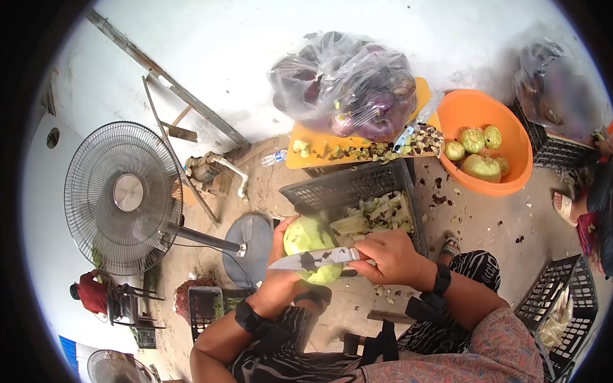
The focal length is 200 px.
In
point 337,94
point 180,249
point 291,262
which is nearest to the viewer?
point 291,262

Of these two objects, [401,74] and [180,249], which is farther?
[180,249]

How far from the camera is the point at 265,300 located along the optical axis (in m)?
0.251

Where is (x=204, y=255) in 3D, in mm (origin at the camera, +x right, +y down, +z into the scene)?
(-773, 459, 1288)

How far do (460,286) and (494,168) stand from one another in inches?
24.21

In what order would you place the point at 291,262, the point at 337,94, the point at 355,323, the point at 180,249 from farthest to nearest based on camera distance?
the point at 180,249 > the point at 355,323 > the point at 337,94 > the point at 291,262

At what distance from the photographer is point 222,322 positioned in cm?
24.5

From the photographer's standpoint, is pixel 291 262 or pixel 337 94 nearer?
pixel 291 262

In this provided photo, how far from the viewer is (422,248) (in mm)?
447

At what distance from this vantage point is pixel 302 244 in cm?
25.4

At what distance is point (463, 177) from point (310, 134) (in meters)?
0.607

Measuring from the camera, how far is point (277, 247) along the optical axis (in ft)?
0.965

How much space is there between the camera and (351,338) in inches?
16.04

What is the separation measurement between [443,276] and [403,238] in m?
0.094

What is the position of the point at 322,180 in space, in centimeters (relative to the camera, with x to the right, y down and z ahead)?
(5.5, -4.0, 70.1)

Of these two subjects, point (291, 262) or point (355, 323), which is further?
point (355, 323)

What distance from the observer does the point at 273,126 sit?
1.252 meters

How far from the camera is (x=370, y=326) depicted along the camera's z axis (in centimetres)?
59.8

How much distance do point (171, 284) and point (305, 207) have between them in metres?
1.532

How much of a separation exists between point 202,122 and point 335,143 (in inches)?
39.03

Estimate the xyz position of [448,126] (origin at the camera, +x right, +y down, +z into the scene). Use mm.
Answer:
(665, -324, 735)

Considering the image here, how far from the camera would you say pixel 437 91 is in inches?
21.99

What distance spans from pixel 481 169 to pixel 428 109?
0.309 meters
